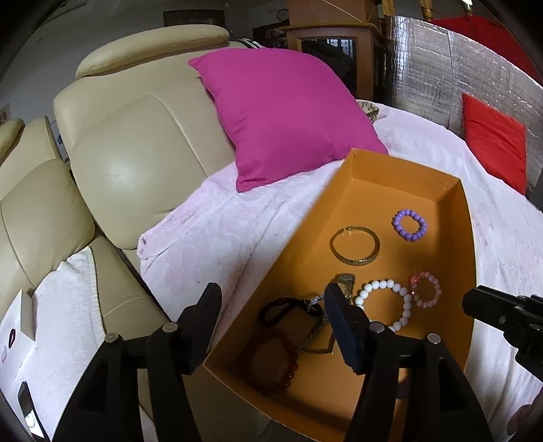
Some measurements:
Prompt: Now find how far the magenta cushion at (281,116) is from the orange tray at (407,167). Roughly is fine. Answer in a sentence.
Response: The distance from the orange tray at (407,167) to the magenta cushion at (281,116) is 9 in.

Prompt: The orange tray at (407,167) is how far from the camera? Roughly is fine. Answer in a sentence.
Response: From the lens, the orange tray at (407,167) is about 11 in away.

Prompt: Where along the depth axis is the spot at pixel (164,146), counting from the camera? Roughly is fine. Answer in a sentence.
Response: Seen from the camera, the spot at pixel (164,146) lies at a depth of 13 in.

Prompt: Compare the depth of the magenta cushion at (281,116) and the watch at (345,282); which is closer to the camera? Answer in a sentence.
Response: Comparing the magenta cushion at (281,116) with the watch at (345,282), the nearer to the camera is the watch.

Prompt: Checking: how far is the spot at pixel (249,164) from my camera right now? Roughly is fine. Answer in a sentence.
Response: The photo places the spot at pixel (249,164) at a depth of 14 in.

